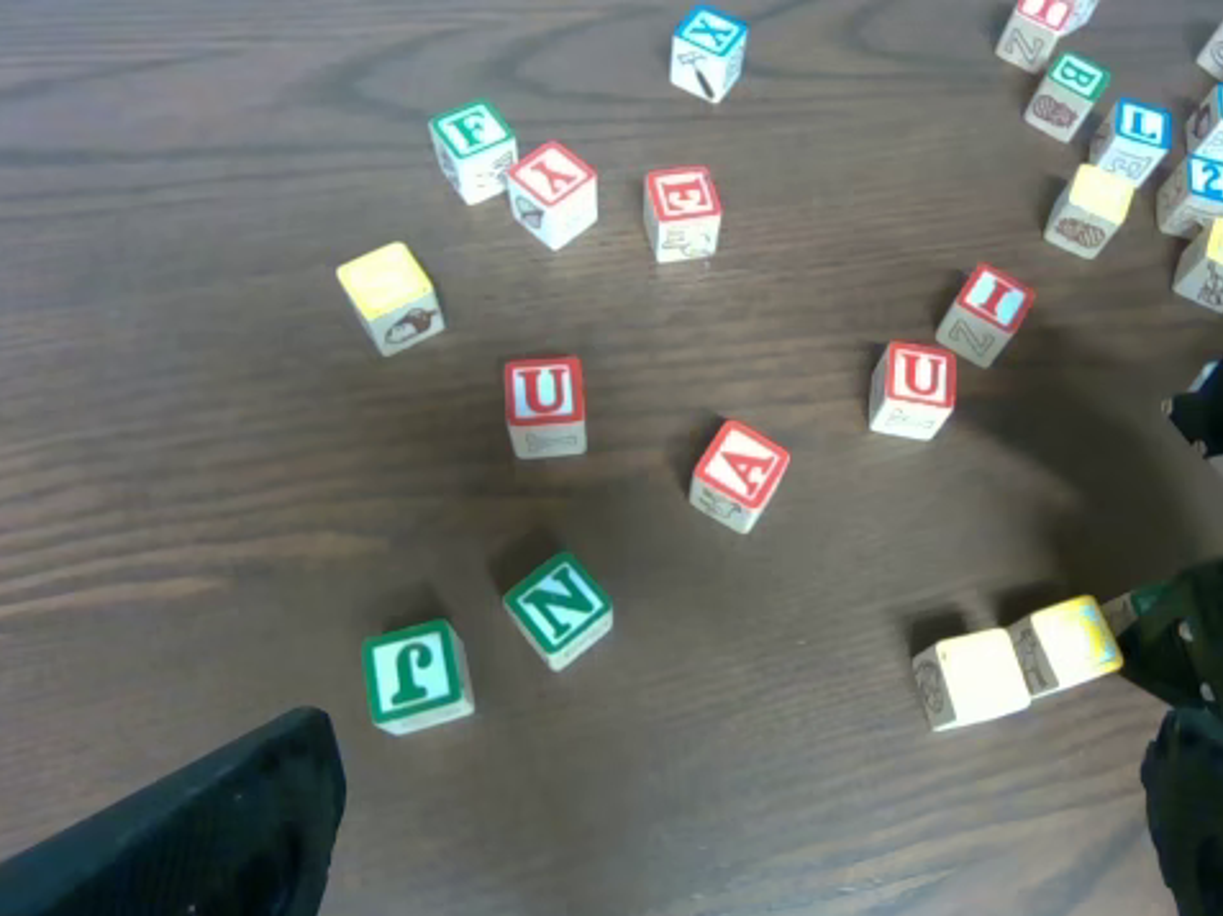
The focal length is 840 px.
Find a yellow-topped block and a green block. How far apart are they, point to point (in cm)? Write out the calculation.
Yellow-topped block: pixel (385, 280), depth ≈ 34.5 cm
Green block: pixel (557, 604), depth ≈ 30.0 cm
Difference in the image plane ≈ 15.0 cm
Depth difference = 34.5 - 30.0 = 4.5 cm
Distance = √(difference in the image plane² + depth difference²) = √(15.0² + 4.5²) = 15.7 cm
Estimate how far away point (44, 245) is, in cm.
36.5
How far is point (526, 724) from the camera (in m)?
0.311
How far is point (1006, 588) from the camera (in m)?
0.358
